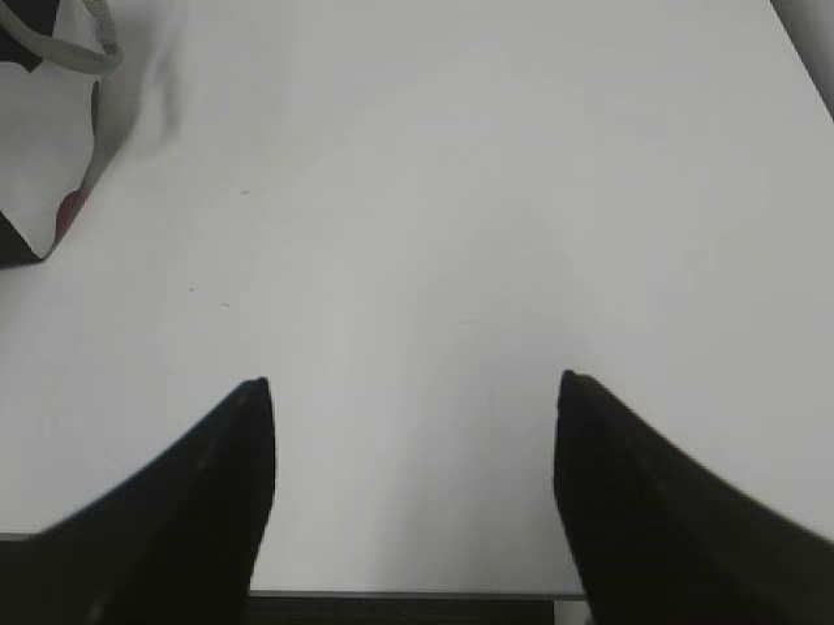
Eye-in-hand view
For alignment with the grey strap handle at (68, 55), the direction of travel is left.
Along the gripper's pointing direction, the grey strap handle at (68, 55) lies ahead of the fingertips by 32.0 cm.
